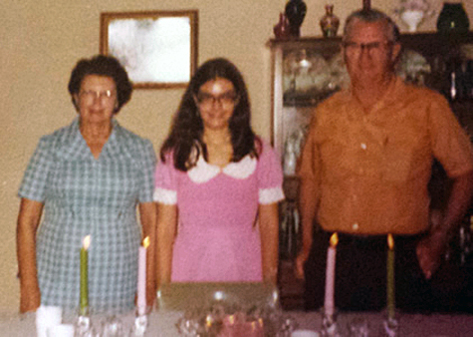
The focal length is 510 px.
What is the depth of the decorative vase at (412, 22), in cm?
281.2
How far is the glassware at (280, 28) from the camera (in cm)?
277.1
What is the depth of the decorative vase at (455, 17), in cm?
271.5
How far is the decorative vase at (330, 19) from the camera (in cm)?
279.1
